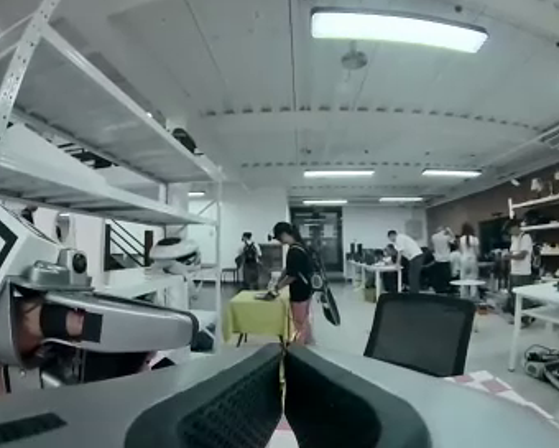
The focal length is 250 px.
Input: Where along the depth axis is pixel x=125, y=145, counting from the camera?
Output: 140.0 cm.
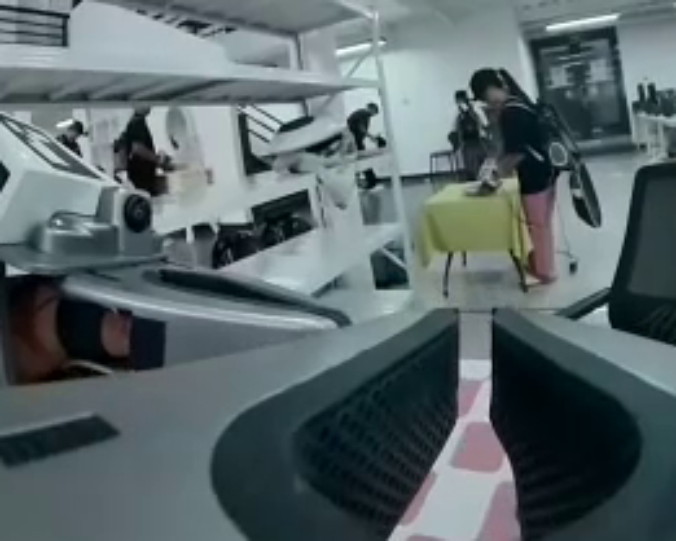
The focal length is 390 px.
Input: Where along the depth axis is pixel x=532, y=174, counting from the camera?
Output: 198.5 cm.
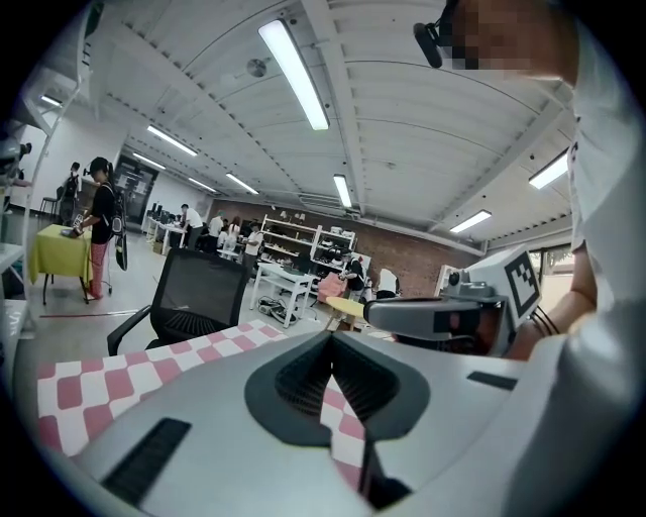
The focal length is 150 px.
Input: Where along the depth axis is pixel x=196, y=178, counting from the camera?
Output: 405.6 cm.
